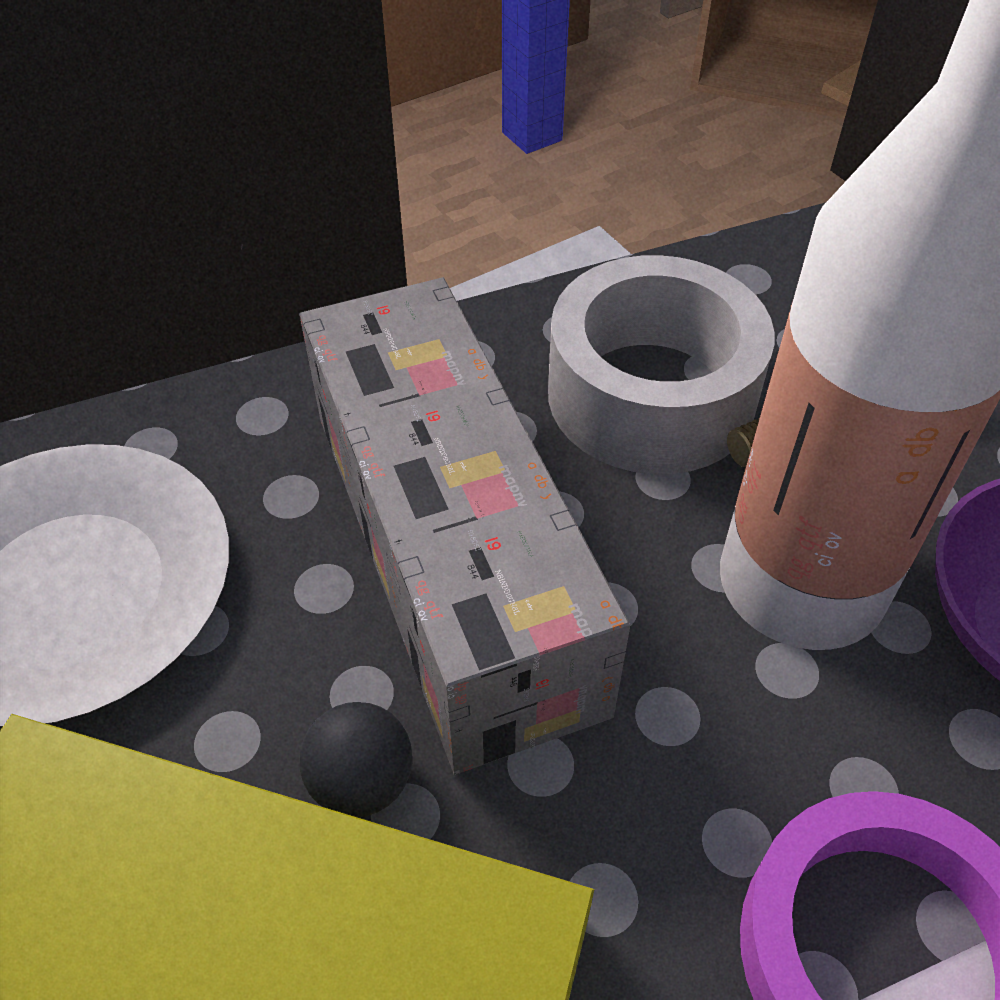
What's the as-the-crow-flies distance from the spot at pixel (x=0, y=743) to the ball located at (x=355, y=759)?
13.2 cm
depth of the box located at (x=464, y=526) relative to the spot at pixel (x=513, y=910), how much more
5.4 cm
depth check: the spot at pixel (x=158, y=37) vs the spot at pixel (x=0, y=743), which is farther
The spot at pixel (x=158, y=37)
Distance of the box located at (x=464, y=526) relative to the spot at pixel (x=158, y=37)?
49.8 cm
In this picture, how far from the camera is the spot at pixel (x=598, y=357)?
50.0 cm
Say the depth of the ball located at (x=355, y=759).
38.2 cm
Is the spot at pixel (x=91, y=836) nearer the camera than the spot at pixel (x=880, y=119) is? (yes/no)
Yes
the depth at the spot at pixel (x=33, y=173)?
73.0 cm
